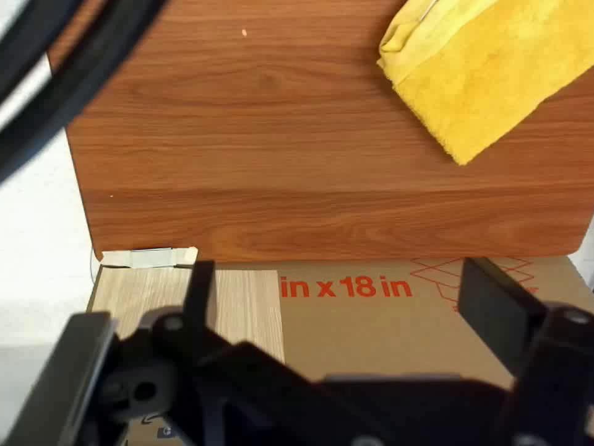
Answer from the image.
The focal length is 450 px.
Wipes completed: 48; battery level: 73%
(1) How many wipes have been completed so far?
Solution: 48 wipes.
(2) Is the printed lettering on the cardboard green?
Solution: No, it's red.
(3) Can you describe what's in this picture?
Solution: A folded yellow cloth lies on a reddish-brown wood-grain surface, with printed cardboard and a paler wood-grain piece below it and black gripper parts at the edges.
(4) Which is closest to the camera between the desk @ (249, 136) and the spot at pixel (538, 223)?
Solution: desk @ (249, 136)
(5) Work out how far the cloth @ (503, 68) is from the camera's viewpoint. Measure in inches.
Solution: 17.9
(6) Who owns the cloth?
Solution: The photo can't tell me that.
